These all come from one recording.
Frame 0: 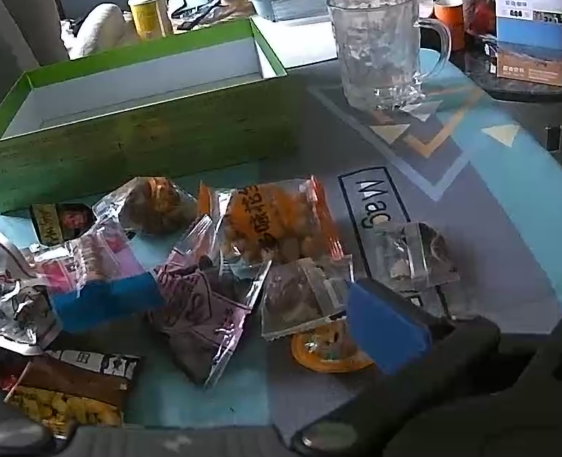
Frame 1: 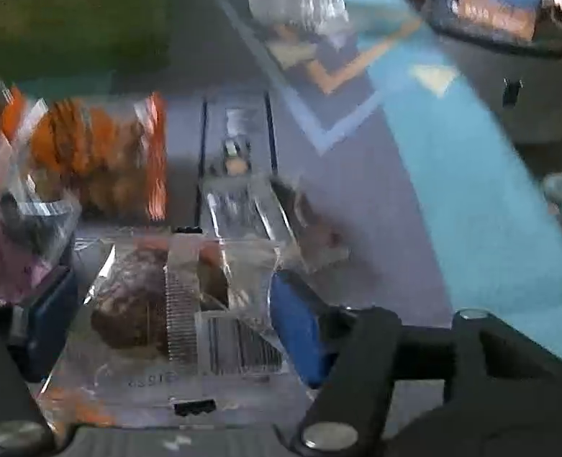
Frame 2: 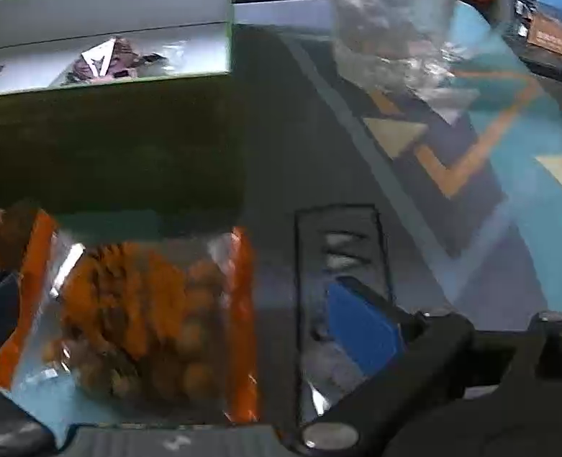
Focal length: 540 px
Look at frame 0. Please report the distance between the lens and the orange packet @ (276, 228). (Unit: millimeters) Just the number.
318
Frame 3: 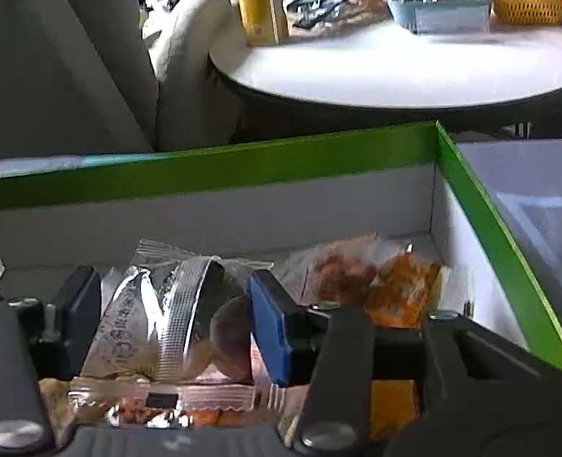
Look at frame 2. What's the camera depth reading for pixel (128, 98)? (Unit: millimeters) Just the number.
194
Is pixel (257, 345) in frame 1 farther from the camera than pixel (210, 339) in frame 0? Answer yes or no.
No.
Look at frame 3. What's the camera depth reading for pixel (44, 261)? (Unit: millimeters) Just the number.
284
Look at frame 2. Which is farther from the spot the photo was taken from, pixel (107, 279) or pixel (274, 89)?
pixel (274, 89)
